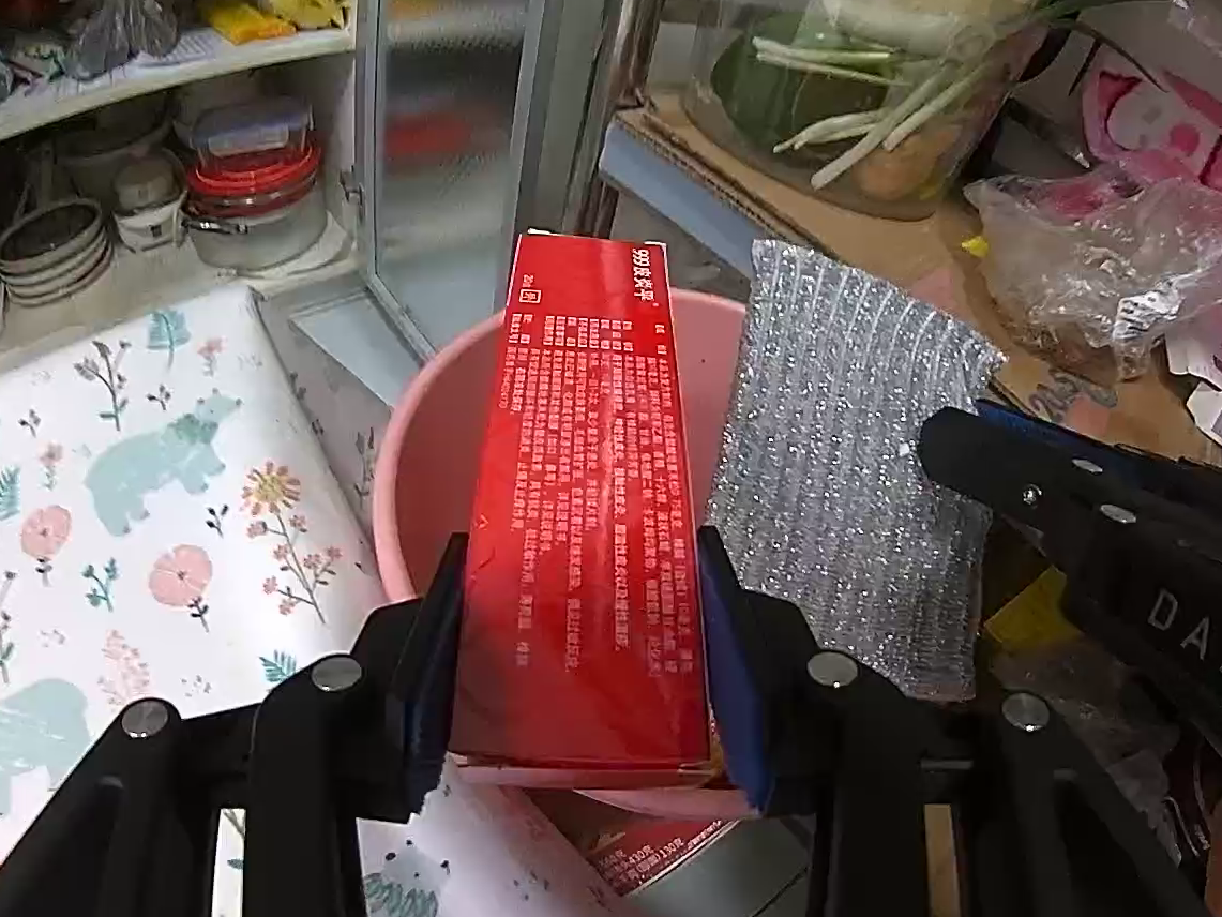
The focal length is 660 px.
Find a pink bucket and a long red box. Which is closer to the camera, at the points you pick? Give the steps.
Pink bucket: at (421, 429), depth ≈ 22.7 cm
Long red box: at (587, 493), depth ≈ 12.1 cm
Comparison: 12.1 < 22.7
Answer: long red box
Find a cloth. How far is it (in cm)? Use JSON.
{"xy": [849, 471], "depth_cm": 16.9}
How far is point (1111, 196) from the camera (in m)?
0.278
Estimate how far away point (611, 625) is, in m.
0.102
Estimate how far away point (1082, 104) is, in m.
0.390
